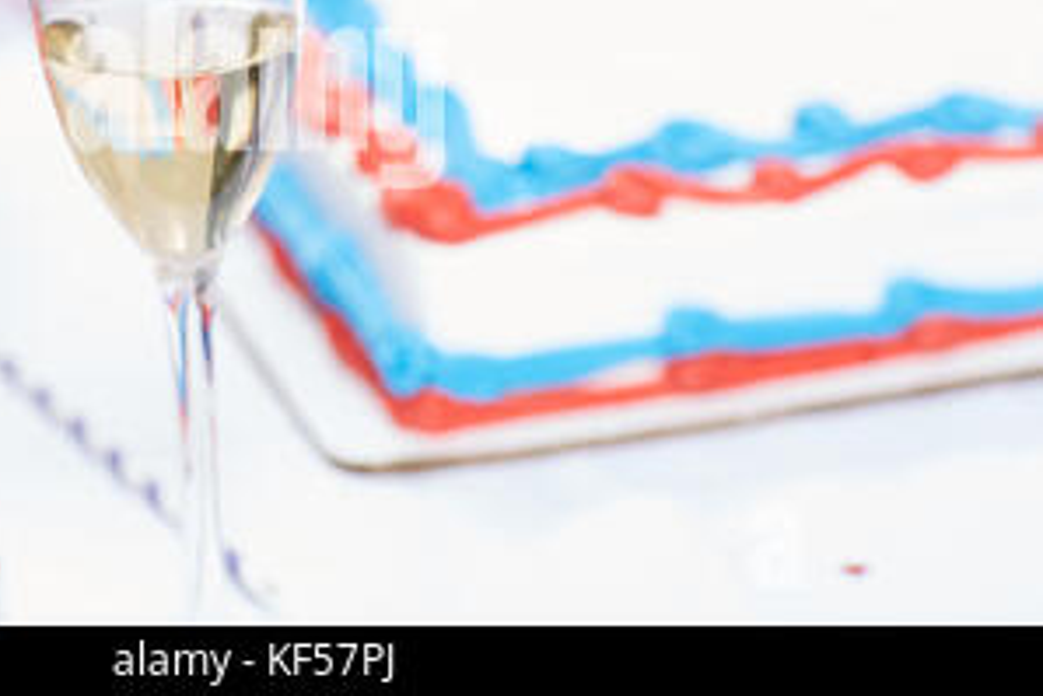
Input: What would you say the width of the glass stem is?
Output: I'd say 7 mm.
